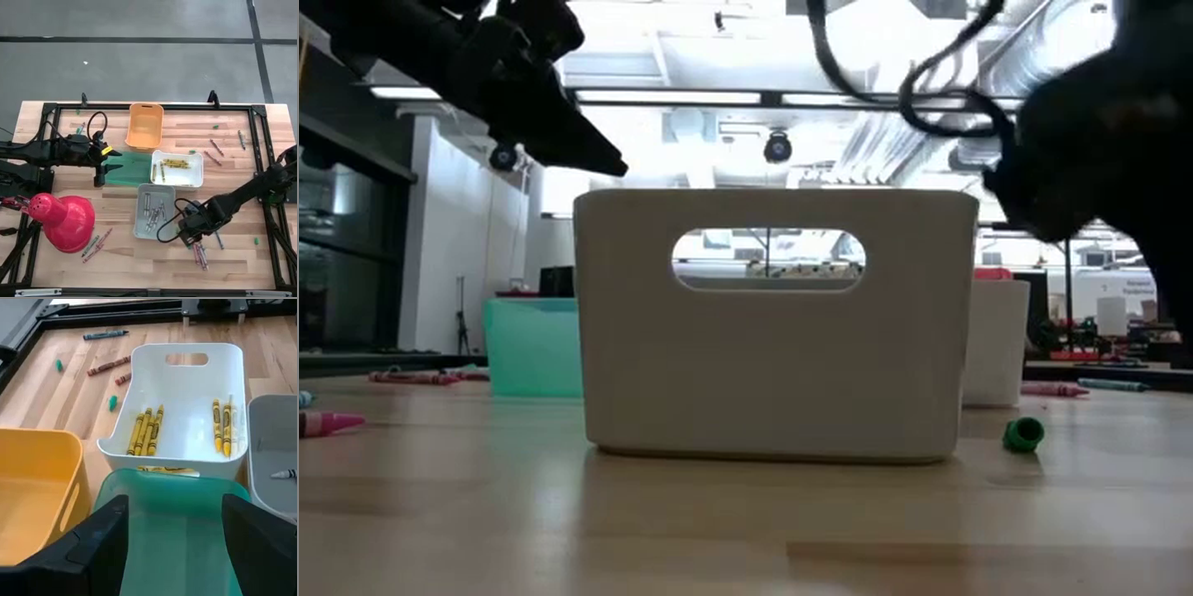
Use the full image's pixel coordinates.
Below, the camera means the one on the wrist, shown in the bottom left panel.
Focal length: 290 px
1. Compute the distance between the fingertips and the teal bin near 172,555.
~0.181 m.
